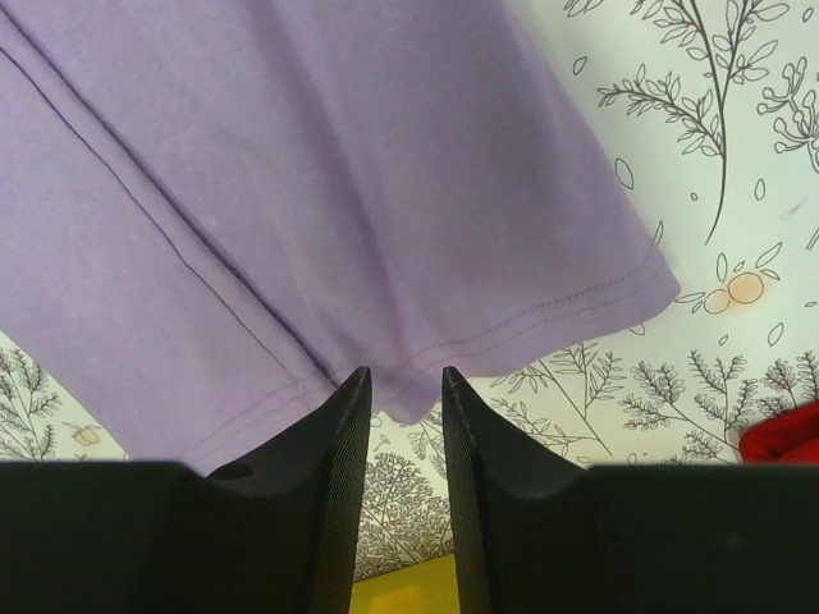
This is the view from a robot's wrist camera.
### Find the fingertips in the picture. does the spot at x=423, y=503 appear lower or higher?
Lower.

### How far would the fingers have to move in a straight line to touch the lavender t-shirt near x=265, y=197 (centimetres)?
7.9 cm.

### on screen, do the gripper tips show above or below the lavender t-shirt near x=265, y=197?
Below.

